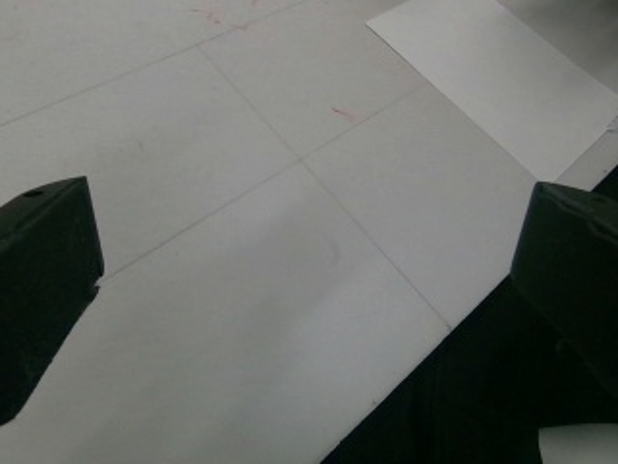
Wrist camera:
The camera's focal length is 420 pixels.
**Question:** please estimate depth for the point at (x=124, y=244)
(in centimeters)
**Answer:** Depth: 17.1 cm.

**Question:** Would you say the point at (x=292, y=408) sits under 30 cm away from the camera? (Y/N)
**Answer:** Y

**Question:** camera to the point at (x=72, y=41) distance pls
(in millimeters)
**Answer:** It's about 210 mm away.

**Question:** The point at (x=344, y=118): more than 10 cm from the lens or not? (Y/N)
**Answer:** Y

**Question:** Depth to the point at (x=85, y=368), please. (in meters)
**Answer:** About 0.148 m from the camera.

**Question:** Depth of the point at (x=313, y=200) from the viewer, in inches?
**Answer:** It's roughly 8.0 in from the lens.

